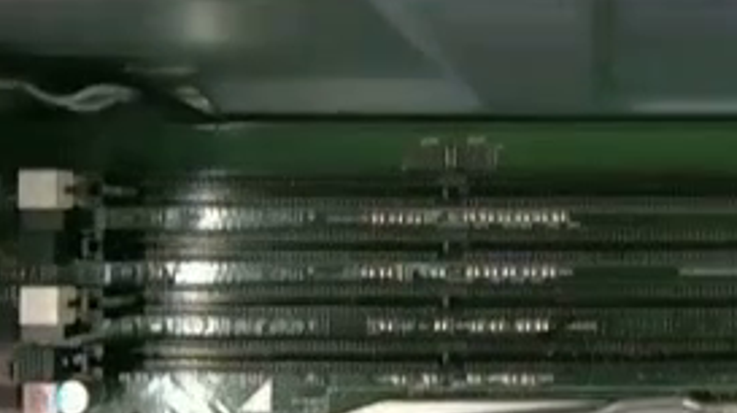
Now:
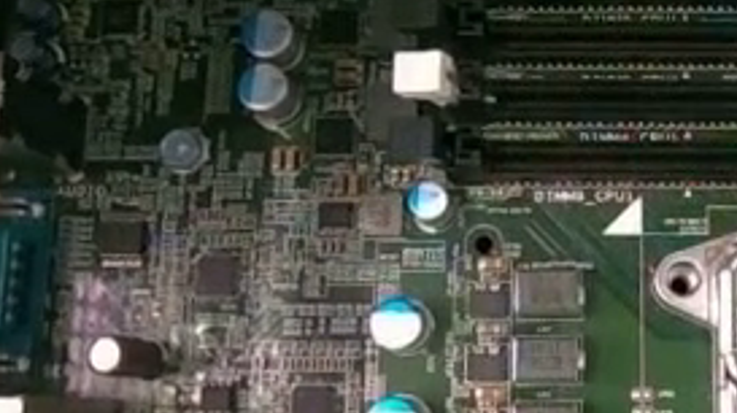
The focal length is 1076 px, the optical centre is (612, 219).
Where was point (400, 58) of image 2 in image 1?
[25, 293]
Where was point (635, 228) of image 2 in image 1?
[265, 406]
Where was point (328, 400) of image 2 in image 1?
out of view
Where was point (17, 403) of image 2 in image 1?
out of view
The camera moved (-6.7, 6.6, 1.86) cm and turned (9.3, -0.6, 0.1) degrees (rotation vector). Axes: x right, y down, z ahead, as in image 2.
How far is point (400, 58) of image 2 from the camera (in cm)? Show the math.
Same point in image 1: (25, 293)
Lens distortion: small
Without the rotation = (25, 293) rotated by (-9.3, 0.6, -0.1) degrees = (26, 472)
Disparity in y = 472 - 58 = 414 px
Pixels from centre = 472 - 219 = 253 px
Depth = (focal length * move down - pixels from centre * move ahead) / disparity = (1076 * 6.6 - 253 * 1.86) / 414 = (7101.6 - 470.58) / 414 = 6631.02 / 414 = 16.0 cm
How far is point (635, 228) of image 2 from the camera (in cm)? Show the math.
Same point in image 1: (265, 406)
Lens distortion: small
Without the rotation = (265, 406) rotated by (-9.3, 0.6, -0.1) degrees = (263, 592)
Disparity in x = 263 - 635 = -372 px
Pixels from centre = 263 - 612 = -349 px
Depth = (focal length * move right - pixels from centre * move ahead) / disparity = (1076 * (-6.7) - (-349) * 1.86) / (-372) = (-7209.2 - (-649.14)) / (-372) = -6560.06 / (-372) = 17.6 cm
